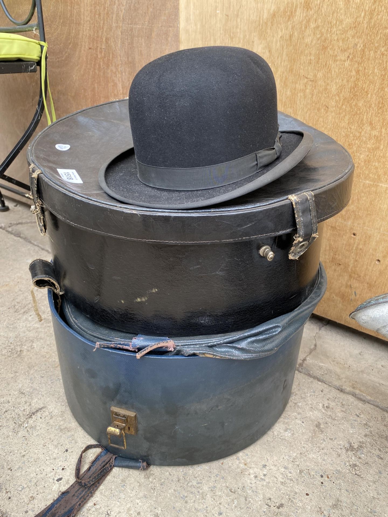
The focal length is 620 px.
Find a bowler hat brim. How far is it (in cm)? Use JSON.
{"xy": [168, 199], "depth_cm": 78.3}
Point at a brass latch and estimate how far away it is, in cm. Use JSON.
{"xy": [121, 425], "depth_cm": 88.5}
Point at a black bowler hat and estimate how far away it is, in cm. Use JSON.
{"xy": [202, 132], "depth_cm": 76.0}
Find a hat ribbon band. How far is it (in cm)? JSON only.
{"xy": [209, 171], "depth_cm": 78.3}
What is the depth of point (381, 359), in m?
1.18
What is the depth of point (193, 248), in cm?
76.0
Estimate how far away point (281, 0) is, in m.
1.02
